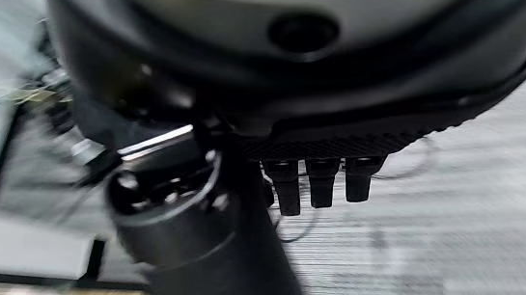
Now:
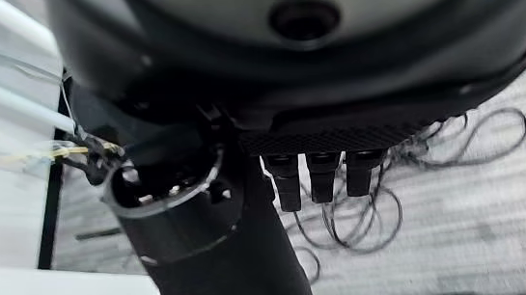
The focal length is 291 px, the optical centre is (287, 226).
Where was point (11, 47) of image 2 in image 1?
out of view
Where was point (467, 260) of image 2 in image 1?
[346, 254]
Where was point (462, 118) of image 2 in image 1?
hidden
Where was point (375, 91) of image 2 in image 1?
on the gripper
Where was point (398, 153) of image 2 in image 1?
hidden
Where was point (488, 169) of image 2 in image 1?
[377, 181]
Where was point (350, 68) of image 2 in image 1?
on the gripper
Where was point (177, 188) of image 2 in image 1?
on the gripper
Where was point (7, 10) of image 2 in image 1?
out of view
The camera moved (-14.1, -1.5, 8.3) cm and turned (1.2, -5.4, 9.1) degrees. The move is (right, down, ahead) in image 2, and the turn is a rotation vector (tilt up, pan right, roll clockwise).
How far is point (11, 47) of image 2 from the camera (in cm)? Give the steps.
In image 1: out of view, so can't triangulate
Estimated depth: about 111.8 cm
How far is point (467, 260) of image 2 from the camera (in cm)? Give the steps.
In image 1: (346, 254)
Lens distortion: small
Corrected for the turn = (346, 254) rotated by (-1.2, 5.4, -9.1) degrees = (380, 249)
Disparity in x = 380 - 467 = -87 px
Pixels from centre = 380 - 287 = 93 px
Depth = (focal length * move right - pixels from centre * move ahead) / disparity = (291 * (-14.1) - 93 * 8.3) / (-87) = (-4103.1 - 771.9) / (-87) = -4875 / (-87) = 56.0 cm
